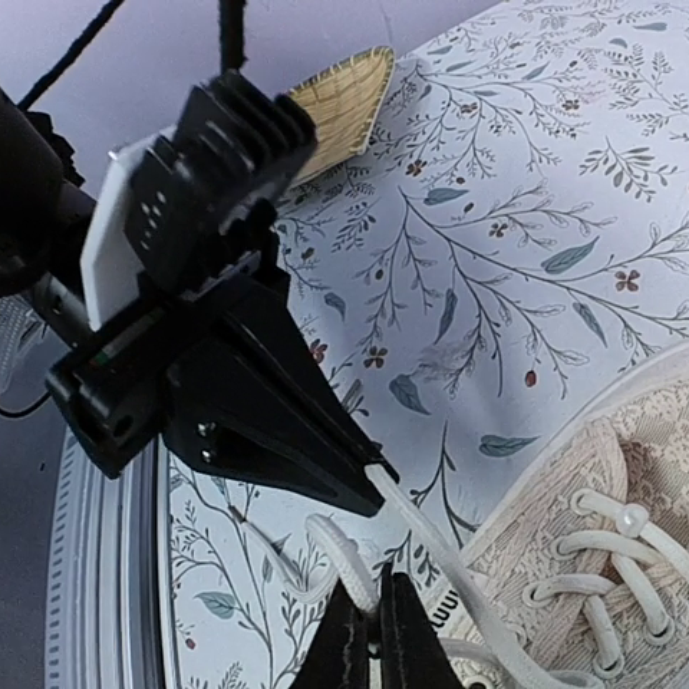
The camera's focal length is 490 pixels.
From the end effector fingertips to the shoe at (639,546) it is 7.6cm.
